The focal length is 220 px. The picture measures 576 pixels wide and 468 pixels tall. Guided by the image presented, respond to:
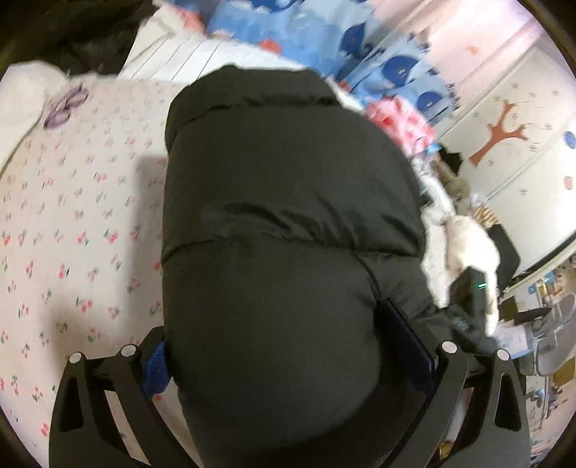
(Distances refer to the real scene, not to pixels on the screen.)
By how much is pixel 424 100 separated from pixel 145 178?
146.5 centimetres

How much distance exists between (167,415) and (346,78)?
117.8 centimetres

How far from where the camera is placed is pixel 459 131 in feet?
3.956

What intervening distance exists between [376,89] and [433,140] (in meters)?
0.402

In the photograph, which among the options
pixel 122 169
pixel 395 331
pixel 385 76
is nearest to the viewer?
pixel 395 331

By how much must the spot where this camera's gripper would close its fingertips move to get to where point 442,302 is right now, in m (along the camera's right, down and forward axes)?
(0.357, 0.102, 0.283)

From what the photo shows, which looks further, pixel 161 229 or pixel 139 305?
pixel 161 229

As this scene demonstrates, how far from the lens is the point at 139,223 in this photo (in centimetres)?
19.9

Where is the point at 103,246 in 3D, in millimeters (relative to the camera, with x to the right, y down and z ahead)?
(-186, 3, 169)

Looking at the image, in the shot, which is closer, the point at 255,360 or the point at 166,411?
the point at 255,360

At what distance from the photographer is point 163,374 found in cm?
6.9

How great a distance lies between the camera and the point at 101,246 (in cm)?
16.8

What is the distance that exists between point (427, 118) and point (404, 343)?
5.225ft

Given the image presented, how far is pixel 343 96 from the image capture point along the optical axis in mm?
724

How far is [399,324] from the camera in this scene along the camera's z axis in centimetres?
8.6

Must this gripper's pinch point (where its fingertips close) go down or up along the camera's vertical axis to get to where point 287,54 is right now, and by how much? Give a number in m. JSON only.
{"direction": "up", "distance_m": 0.812}

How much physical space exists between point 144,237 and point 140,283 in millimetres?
50

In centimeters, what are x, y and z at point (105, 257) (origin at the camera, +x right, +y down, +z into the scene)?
(-18.0, 1.4, 16.6)

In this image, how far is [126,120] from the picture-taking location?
9.85 inches

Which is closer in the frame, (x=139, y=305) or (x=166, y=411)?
(x=166, y=411)

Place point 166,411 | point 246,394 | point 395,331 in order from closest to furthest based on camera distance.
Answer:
point 246,394 → point 395,331 → point 166,411

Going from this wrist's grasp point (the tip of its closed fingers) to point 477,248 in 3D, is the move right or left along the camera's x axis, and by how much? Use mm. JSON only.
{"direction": "right", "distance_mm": 605}

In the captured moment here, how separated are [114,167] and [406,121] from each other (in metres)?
1.123

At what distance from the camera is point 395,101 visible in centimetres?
83.2

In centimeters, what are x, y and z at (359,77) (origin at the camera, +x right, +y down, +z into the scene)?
(31.3, -73.2, 75.4)

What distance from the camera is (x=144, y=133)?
25.7cm

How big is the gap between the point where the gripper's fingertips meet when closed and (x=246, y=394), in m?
0.070
